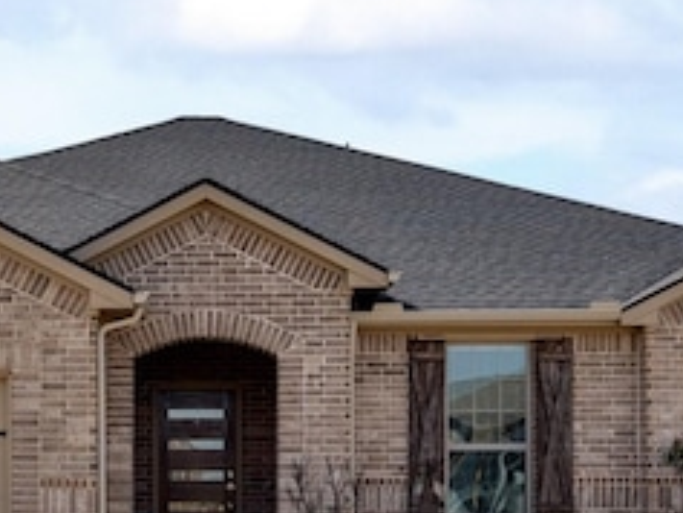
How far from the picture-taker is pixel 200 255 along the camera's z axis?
15367 mm

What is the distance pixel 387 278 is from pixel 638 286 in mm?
3127

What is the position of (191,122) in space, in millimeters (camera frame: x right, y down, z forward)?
(-2112, -1887, 22456)

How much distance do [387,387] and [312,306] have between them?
1.31 metres

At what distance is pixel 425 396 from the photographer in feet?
52.9

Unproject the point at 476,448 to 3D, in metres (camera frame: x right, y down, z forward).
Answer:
(1.37, 1.95, 16.37)

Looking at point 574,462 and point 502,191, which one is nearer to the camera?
point 574,462

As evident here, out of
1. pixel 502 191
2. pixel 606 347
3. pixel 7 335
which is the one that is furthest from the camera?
pixel 502 191

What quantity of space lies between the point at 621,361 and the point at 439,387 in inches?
74.0

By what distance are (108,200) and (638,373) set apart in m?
6.27

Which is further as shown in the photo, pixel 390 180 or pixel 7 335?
pixel 390 180

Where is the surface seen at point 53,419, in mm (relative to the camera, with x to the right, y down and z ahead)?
(-2552, 1443, 13933)

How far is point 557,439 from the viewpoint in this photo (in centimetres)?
1624

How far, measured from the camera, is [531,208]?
65.3ft

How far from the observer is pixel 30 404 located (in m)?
13.9

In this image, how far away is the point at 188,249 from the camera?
50.4ft

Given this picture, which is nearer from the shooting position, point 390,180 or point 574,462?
point 574,462

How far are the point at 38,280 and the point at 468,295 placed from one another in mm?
4631

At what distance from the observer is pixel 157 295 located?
15296mm

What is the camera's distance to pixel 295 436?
15288mm

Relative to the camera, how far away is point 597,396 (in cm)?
1643

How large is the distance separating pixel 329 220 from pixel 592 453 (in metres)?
4.36

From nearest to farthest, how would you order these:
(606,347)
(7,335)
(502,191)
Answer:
1. (7,335)
2. (606,347)
3. (502,191)
